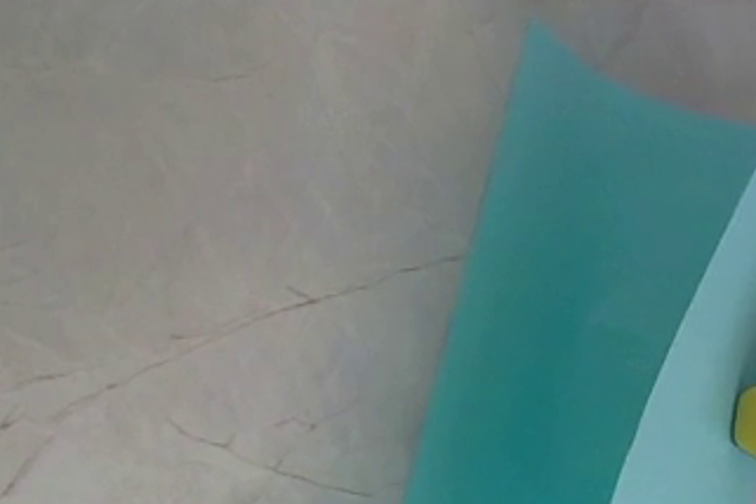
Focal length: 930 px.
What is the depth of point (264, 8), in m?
0.209
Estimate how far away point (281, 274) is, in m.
0.211
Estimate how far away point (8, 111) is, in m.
0.173
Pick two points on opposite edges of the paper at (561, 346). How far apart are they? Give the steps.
Actual size ≈ 7.2 cm
Opposite edges: (453, 320), (739, 390)
Size in the image = √((739 - 453)² + (390 - 320)²) = 294 px
